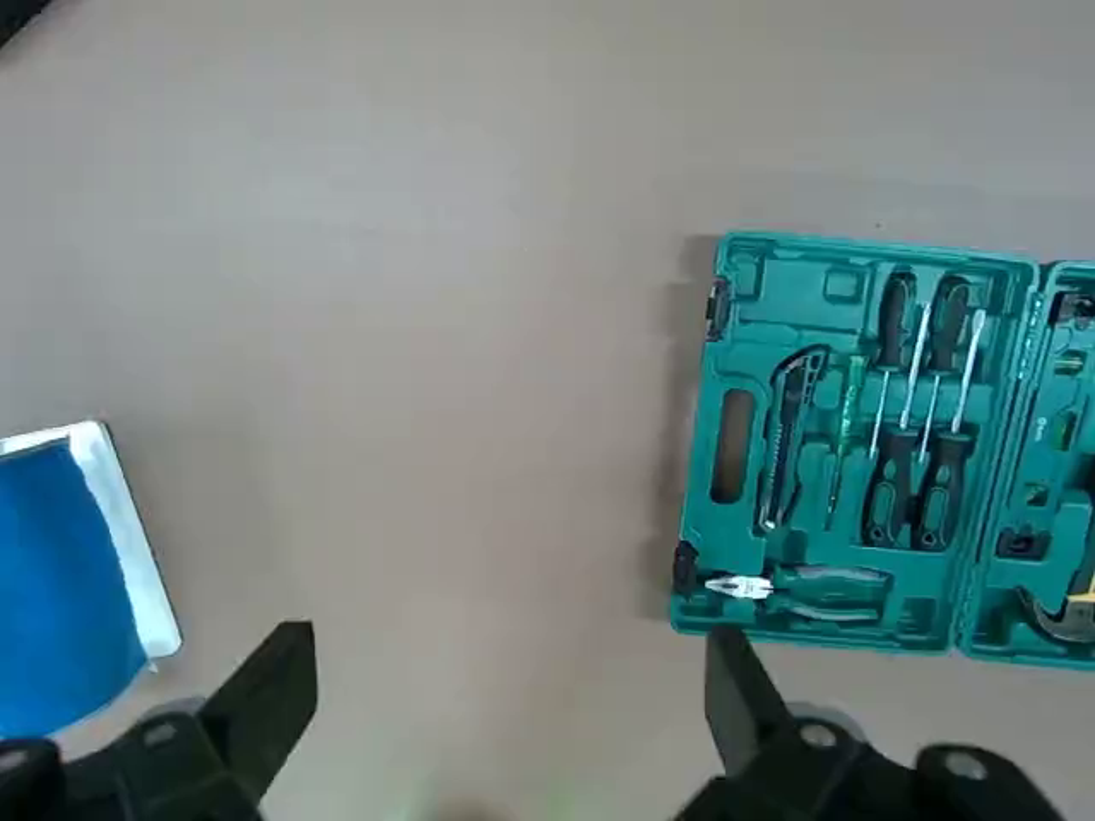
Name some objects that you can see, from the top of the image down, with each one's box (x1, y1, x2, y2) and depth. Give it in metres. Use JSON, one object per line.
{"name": "green tool case", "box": [671, 233, 1095, 669], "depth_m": 0.564}
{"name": "black screwdriver", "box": [869, 270, 915, 458], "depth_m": 0.540}
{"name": "black screwdriver", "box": [919, 275, 970, 462], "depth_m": 0.536}
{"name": "black screwdriver", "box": [862, 303, 932, 547], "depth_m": 0.570}
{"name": "black screwdriver", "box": [912, 310, 986, 551], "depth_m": 0.567}
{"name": "pliers", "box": [705, 564, 891, 623], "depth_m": 0.601}

